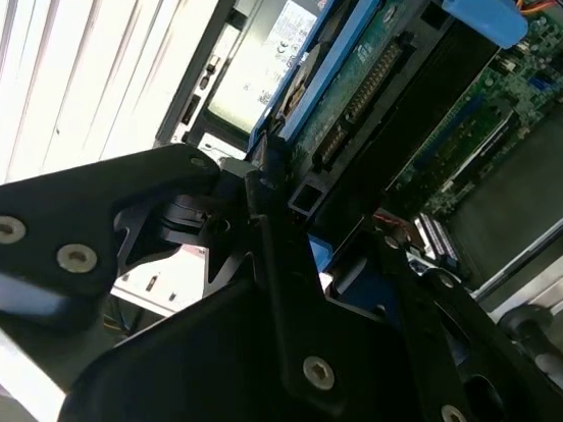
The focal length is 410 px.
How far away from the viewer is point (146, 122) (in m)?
0.49

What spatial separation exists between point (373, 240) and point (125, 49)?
42.5 cm

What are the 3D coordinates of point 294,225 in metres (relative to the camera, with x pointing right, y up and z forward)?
(0.003, -0.004, 0.103)

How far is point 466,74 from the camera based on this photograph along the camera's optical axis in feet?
0.34

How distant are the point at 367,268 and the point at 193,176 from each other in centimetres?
5.7

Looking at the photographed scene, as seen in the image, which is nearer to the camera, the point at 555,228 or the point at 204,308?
the point at 204,308

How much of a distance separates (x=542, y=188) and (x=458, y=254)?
0.372 ft

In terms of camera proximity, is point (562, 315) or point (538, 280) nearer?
point (538, 280)

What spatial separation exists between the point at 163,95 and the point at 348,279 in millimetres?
413

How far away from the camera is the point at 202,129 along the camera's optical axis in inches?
12.41

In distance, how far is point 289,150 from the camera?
0.15m

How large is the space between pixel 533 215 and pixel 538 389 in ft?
1.15

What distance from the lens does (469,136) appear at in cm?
41.9

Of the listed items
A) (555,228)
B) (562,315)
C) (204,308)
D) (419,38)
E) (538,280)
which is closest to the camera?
(204,308)

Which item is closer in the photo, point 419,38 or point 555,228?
point 419,38

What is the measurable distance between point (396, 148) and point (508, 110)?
34.2 centimetres

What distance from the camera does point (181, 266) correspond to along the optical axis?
624 millimetres

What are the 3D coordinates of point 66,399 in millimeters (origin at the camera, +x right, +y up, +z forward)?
(-30, -26, 57)

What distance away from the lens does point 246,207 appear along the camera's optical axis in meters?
0.12

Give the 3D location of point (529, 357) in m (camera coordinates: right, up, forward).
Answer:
(0.385, -0.227, 0.627)

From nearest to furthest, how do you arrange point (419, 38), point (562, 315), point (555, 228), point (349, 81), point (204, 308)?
point (204, 308), point (419, 38), point (349, 81), point (555, 228), point (562, 315)

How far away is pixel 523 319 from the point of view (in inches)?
25.41

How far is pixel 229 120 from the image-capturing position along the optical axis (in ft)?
1.05
